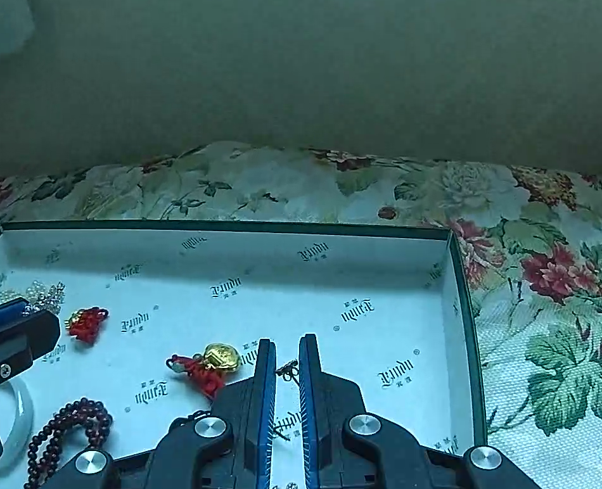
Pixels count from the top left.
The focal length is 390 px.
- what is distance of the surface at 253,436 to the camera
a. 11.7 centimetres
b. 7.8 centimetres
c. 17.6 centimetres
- b
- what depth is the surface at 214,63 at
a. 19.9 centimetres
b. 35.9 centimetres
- b
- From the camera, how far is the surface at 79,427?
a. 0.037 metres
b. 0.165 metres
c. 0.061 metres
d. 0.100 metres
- b
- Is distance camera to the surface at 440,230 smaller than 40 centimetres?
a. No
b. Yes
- b
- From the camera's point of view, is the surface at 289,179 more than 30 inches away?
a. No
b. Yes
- a
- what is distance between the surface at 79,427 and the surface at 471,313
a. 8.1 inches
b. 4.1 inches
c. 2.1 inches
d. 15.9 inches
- a
